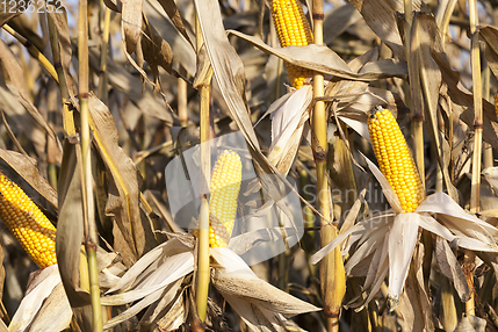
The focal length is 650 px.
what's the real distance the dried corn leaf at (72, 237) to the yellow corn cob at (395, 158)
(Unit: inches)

20.8 in

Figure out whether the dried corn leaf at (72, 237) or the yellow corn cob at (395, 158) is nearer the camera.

the dried corn leaf

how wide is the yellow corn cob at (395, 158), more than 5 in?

no

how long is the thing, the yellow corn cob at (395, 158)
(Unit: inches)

7.3 in

